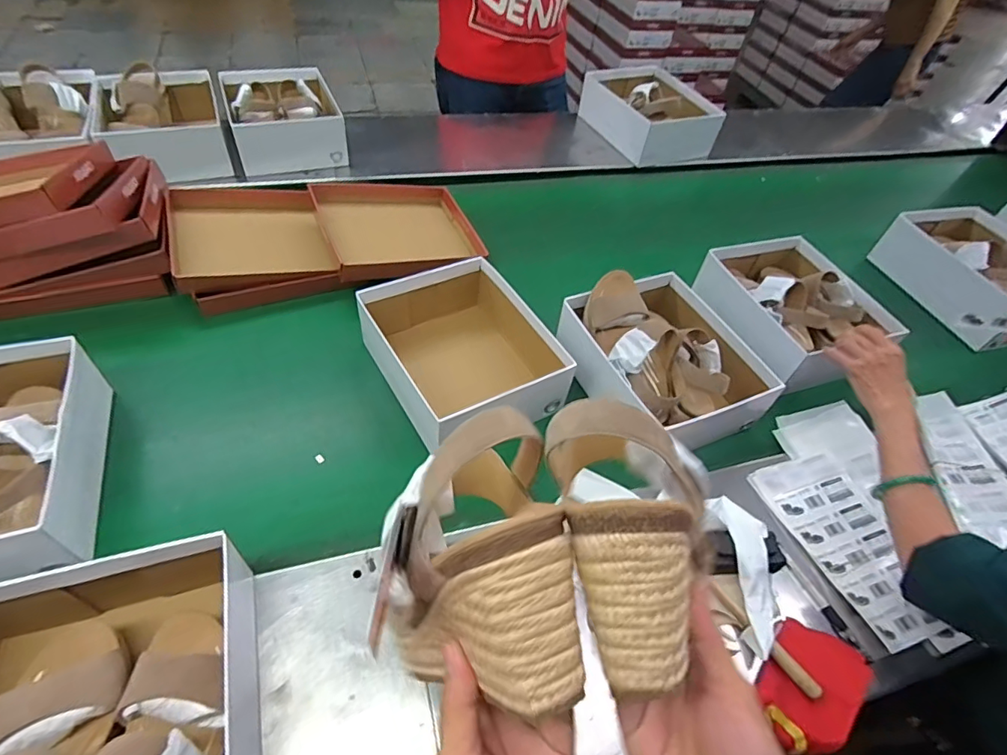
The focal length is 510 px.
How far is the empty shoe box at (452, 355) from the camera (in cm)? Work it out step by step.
Opposite edges: (389, 388), (557, 339)
Real span ≈ 26.0 cm
Apparent span = √((557 - 389)² + (388 - 339)²) = 175 px
Distance from the camera = focal length · real span / apparent span = 510 · 26.0 / 175 = 75.8 cm
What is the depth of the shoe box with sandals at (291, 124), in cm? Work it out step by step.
Opposite edges: (230, 128), (342, 113)
Real span ≈ 24.5 cm
Apparent span = √((342 - 230)² + (128 - 113)²) = 113 px
Distance from the camera = focal length · real span / apparent span = 510 · 24.5 / 113 = 110.6 cm
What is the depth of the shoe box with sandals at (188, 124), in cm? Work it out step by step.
Opposite edges: (93, 133), (224, 133)
Real span ≈ 26.9 cm
Apparent span = 224 - 93 = 131 px
Distance from the camera = focal length · real span / apparent span = 510 · 26.9 / 131 = 104.7 cm
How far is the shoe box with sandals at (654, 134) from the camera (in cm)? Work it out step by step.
Opposite edges: (585, 75), (707, 157)
Real span ≈ 38.9 cm
Apparent span = √((707 - 585)² + (157 - 75)²) = 147 px
Distance from the camera = focal length · real span / apparent span = 510 · 38.9 / 147 = 135.0 cm
